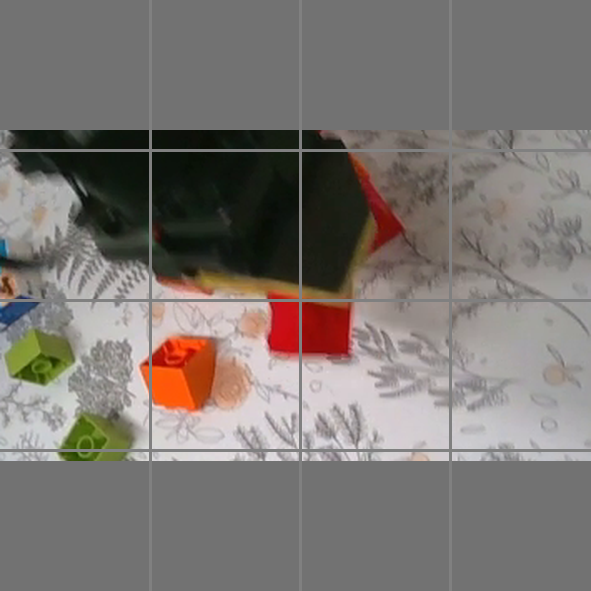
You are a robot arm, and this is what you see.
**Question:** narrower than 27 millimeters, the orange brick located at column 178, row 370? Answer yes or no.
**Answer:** no

